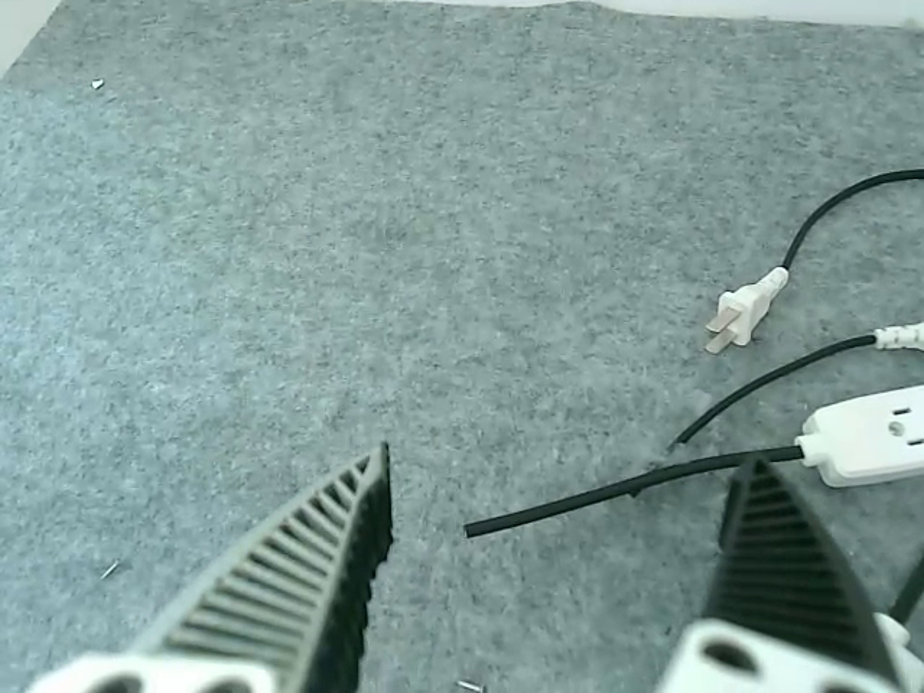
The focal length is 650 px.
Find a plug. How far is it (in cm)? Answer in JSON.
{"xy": [742, 309], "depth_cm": 27.2}
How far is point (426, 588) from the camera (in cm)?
25.0
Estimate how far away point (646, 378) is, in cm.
28.2
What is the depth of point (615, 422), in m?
0.274
